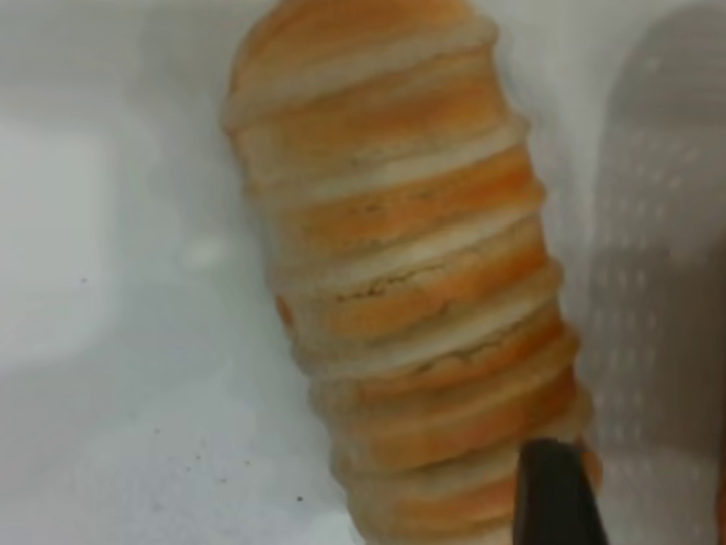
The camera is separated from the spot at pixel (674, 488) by nineteen centimetres.
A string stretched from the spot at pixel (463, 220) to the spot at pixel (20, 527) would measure ten centimetres.
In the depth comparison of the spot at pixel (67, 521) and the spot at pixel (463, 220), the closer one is the spot at pixel (463, 220).
